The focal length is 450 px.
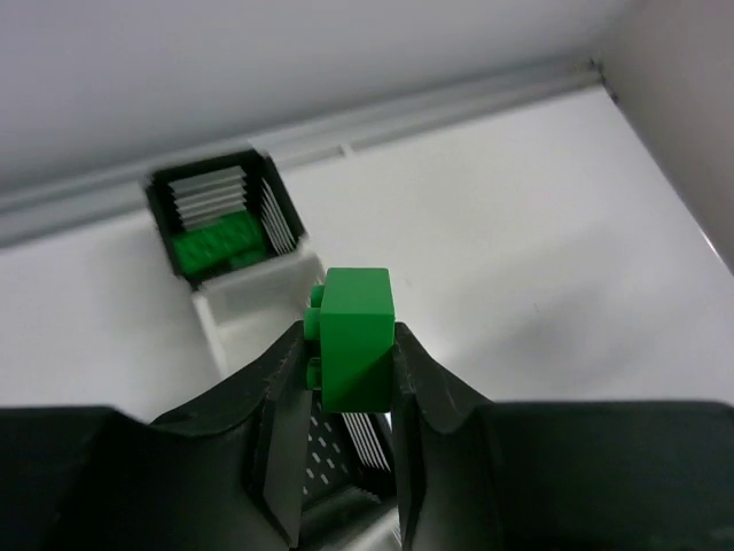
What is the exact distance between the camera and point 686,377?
0.464 meters

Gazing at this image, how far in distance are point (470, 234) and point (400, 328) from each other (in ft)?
1.118

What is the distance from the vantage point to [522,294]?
45.0cm

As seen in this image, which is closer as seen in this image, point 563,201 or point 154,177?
point 154,177

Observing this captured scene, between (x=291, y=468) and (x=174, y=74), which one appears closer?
(x=291, y=468)

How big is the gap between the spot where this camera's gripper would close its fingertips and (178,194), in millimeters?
219

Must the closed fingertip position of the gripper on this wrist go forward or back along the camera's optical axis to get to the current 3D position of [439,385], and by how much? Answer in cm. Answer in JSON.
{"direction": "back", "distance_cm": 5.9}

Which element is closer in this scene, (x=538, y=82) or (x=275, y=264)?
(x=275, y=264)

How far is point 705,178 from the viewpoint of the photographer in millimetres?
578

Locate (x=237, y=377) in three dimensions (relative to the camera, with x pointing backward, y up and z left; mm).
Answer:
(-96, -22, 29)

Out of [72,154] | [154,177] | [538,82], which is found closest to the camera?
[154,177]

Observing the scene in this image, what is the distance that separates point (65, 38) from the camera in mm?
289

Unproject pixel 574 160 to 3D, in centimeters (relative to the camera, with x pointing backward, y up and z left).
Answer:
(-53.3, 13.8, -24.2)

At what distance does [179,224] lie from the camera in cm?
34.5

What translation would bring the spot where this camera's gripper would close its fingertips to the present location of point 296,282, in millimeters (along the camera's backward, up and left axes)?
(-192, 13, 50)

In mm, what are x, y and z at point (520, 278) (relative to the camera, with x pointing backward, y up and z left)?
(-455, -2, -151)

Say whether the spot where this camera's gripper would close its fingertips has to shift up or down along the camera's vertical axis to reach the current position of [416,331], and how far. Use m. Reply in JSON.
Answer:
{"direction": "down", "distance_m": 0.031}

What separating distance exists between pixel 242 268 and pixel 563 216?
1.218ft

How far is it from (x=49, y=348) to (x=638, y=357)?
0.530 meters

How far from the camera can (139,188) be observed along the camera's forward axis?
0.406 metres

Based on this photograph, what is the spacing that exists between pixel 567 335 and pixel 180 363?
35.7 centimetres

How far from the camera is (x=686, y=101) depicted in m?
0.568

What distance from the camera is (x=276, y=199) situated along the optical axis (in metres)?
0.313

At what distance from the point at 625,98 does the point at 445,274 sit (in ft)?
1.412

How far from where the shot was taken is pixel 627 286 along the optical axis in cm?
48.7

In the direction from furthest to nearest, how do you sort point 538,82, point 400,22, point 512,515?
point 538,82 > point 400,22 > point 512,515

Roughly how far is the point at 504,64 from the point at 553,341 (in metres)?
0.350
